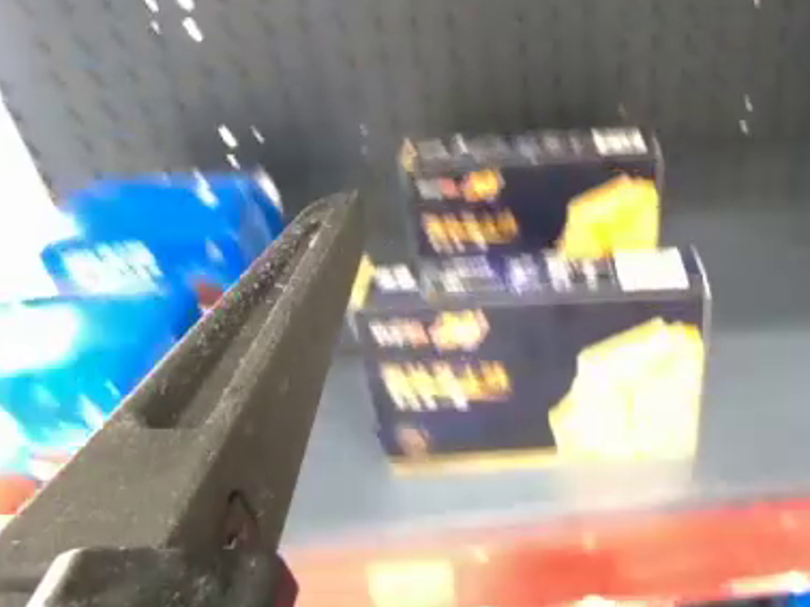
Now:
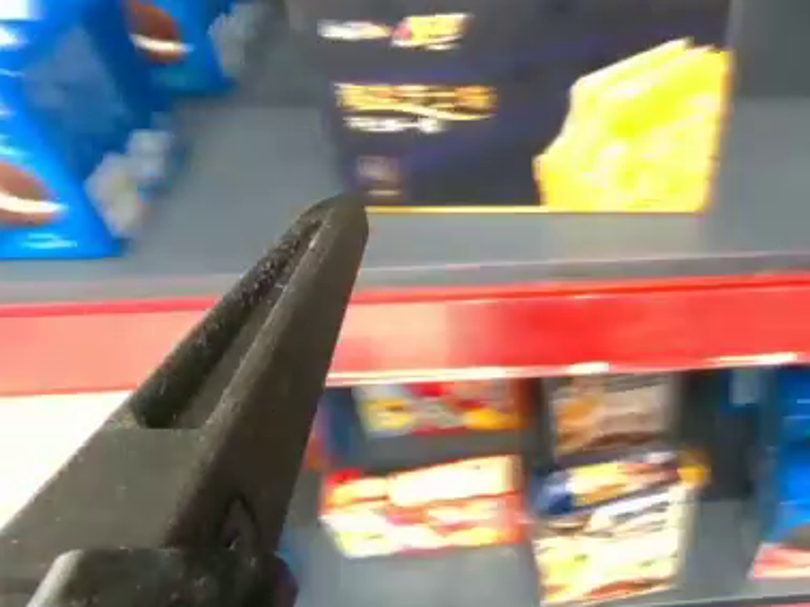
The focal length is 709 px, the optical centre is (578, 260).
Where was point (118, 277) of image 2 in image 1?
hidden
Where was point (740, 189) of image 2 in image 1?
[726, 421]
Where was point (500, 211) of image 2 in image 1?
[518, 463]
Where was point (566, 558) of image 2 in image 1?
out of view
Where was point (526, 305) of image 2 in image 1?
[546, 550]
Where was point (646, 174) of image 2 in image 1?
[643, 421]
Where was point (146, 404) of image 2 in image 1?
on the gripper
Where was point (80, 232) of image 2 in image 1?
hidden
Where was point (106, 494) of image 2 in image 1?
on the gripper
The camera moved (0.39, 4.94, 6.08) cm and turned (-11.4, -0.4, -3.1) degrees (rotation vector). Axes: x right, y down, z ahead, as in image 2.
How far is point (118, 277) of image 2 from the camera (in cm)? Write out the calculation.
Same point in image 1: hidden, so can't triangulate
Estimated depth ≈ 29.8 cm
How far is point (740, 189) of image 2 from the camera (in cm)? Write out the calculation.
Same point in image 1: (726, 421)
Lens distortion: small
With the camera's turn undone = (726, 421) rotated by (11.4, 0.4, 3.1) degrees = (722, 285)
Parallax in y = 285 - 189 = 96 px
Pixels from centre = 285 - 260 = 25 px
Depth = (focal length × move down - pixels from centre × move ahead) / parallax = (709 × 4.94 - 25 × 6.08) / 96 = (3502.46 - 152) / 96 = 3350.46 / 96 = 34.9 cm
